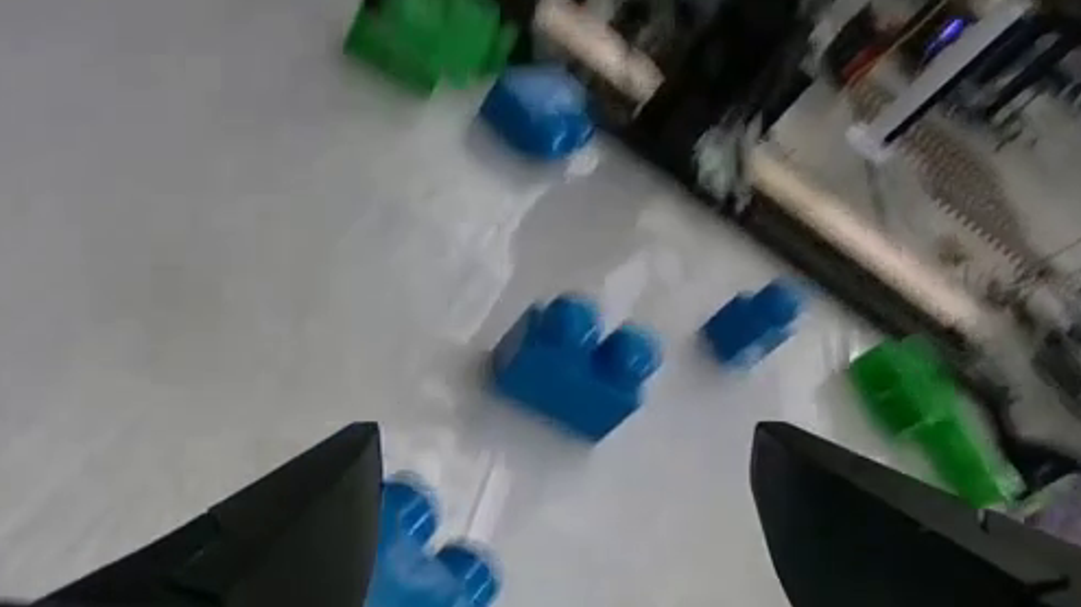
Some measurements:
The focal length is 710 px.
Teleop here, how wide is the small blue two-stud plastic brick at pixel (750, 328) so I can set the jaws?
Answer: 3.8 centimetres
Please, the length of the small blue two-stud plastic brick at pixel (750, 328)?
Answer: 6.2 centimetres
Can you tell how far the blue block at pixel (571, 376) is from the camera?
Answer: 32.0 centimetres
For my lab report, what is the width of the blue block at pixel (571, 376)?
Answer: 6.9 centimetres
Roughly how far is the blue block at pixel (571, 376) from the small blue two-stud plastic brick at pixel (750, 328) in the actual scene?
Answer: 16.8 centimetres
